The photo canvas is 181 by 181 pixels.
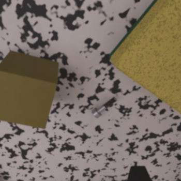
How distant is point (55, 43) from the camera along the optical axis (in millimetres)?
171

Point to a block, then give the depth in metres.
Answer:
(24, 89), 0.137 metres

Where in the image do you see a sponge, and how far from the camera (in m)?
(179, 53), 0.163 m

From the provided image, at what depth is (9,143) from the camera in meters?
0.22

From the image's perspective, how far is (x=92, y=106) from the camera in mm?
211

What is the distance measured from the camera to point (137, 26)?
0.16 meters

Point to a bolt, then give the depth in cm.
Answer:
(102,107), 20.4 cm

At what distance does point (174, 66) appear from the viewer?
0.17 m

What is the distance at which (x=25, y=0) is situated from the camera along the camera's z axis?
5.90 inches

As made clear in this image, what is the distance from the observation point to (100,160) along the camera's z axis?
0.26 metres

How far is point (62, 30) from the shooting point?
0.17 m
